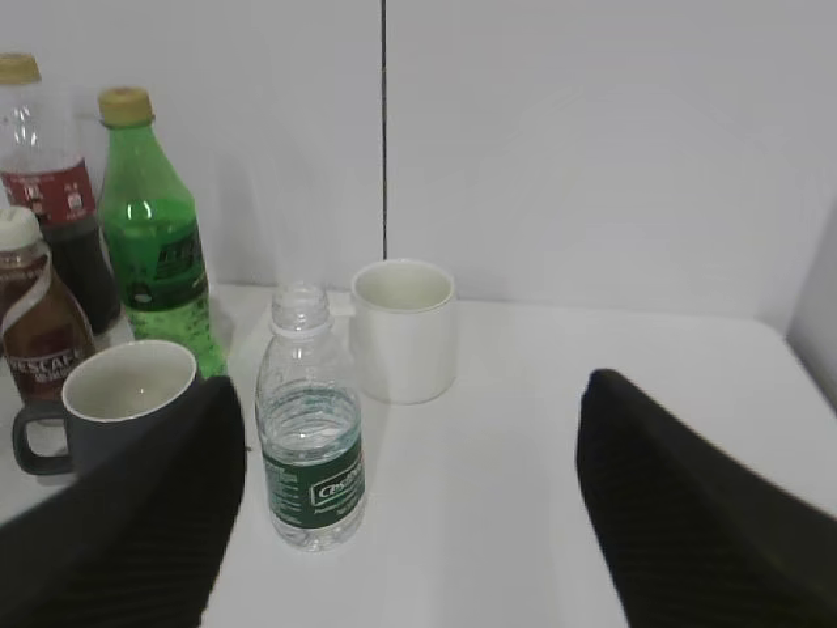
Hey, how wide's the cestbon? Give it in m. Just the number.
0.054
I'd like the distance from the camera to the cestbon. Give it in m. Just the number.
0.333
